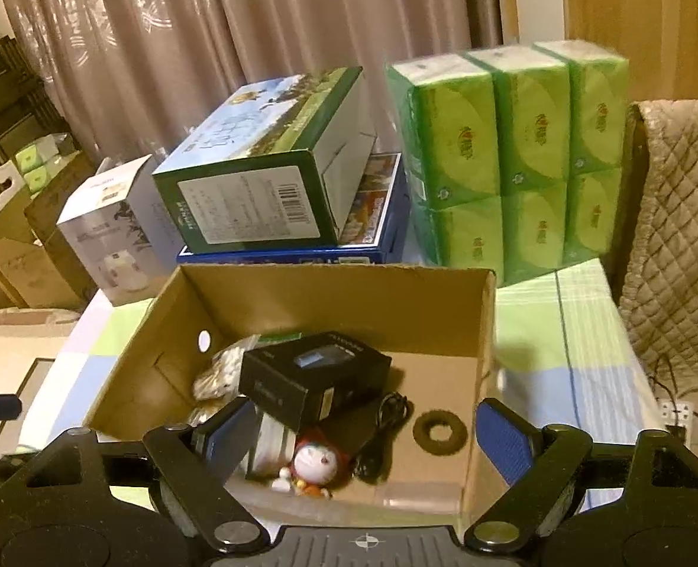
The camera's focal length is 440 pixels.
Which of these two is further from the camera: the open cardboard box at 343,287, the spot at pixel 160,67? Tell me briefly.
I'd go with the spot at pixel 160,67.
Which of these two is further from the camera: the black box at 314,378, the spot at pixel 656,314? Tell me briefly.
I'd go with the spot at pixel 656,314.
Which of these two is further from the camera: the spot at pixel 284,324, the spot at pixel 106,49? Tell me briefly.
I'd go with the spot at pixel 106,49.
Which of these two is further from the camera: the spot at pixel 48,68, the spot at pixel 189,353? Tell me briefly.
I'd go with the spot at pixel 48,68.
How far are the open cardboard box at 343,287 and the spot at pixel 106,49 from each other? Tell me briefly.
The distance is about 159.1 cm.
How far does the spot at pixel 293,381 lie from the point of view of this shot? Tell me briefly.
It's 34.8 cm away.
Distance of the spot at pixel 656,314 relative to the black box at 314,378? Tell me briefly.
The distance is about 54.5 cm.
